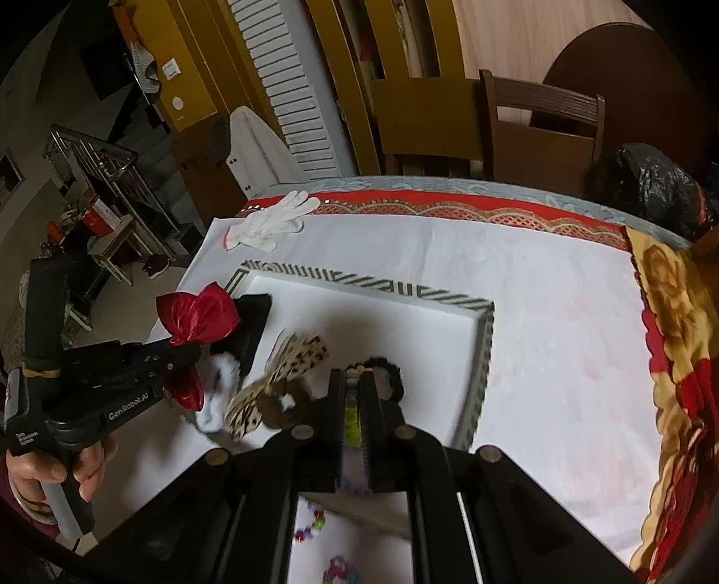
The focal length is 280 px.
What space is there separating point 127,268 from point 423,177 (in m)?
3.17

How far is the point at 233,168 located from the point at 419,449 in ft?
3.54

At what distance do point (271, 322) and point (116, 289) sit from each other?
9.817ft

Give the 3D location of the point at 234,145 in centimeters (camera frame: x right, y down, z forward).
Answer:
(-40.6, -58.3, 80.6)

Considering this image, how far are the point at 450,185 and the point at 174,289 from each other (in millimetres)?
2027

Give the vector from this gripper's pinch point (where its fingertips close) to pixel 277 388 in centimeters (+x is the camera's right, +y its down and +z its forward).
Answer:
(-7.0, 4.4, 12.9)

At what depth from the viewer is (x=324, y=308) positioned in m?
0.33

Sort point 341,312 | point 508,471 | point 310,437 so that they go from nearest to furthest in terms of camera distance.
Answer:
1. point 508,471
2. point 310,437
3. point 341,312

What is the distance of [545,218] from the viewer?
13.07 inches

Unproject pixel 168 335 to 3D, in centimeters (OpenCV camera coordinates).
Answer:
(-29.3, 4.7, 38.3)

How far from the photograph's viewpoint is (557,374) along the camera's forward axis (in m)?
0.21

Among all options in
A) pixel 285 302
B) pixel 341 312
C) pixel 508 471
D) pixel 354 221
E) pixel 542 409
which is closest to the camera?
pixel 508 471

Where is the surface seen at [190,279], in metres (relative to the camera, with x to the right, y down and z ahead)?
(-0.293, -0.052, 0.456)

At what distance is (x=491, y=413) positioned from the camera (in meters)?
0.22

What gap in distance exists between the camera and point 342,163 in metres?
1.04

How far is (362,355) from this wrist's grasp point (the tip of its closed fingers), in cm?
15.6

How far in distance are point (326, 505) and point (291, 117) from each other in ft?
3.70

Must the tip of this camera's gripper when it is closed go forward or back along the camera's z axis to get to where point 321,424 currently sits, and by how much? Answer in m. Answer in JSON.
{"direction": "back", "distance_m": 0.041}

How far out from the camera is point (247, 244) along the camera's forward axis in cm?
44.9

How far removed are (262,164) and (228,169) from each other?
0.522 ft

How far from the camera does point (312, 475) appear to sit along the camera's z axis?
0.07 m

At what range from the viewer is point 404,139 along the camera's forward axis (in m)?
0.75

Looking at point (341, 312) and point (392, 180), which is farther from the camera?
point (392, 180)

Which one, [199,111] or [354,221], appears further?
[199,111]

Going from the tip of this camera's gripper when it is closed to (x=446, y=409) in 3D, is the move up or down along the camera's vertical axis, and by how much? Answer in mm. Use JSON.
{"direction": "down", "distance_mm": 57}

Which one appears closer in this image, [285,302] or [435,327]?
[435,327]

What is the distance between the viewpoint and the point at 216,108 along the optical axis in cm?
75.7
